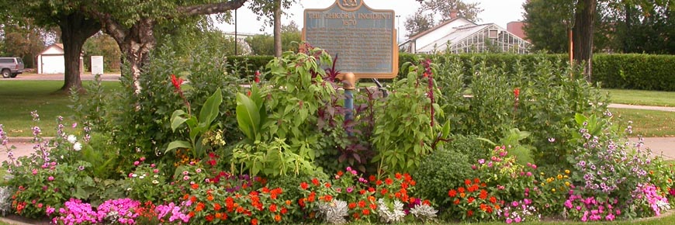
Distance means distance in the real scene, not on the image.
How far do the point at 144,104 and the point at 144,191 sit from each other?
1.01 metres

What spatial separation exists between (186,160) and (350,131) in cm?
159

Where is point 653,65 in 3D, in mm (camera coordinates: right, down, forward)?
(16184, -2403, 34594)

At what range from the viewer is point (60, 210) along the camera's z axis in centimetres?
567

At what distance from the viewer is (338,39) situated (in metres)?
7.86

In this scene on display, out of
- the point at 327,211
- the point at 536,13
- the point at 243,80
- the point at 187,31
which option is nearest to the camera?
the point at 327,211

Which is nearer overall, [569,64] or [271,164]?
[271,164]

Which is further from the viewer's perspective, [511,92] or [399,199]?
[511,92]

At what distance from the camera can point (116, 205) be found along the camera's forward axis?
19.1 feet

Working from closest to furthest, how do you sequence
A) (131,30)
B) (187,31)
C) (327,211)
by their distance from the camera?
(327,211)
(131,30)
(187,31)

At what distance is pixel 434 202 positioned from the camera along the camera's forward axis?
6004 mm

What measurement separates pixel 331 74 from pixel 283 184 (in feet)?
4.44

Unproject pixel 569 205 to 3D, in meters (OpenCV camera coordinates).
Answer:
(2.03, 0.81, 5.92)

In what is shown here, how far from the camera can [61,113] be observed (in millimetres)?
18031

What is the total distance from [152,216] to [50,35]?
7222cm

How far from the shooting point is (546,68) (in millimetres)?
7156

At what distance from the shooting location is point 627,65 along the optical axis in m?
35.5

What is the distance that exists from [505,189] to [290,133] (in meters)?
1.99

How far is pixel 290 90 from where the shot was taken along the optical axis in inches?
241

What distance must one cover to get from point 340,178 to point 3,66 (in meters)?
53.3

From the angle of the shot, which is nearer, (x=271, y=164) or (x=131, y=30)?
(x=271, y=164)

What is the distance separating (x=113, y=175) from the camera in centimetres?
670

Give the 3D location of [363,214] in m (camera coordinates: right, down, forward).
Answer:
(0.22, 0.87, 5.78)
